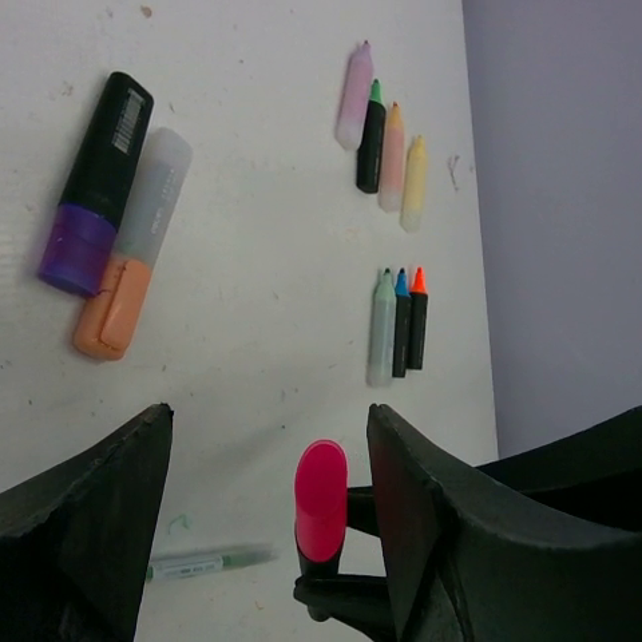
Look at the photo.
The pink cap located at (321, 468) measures 1.6 cm across.
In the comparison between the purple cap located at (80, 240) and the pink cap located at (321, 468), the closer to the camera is the pink cap.
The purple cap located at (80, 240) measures 2.4 cm across.
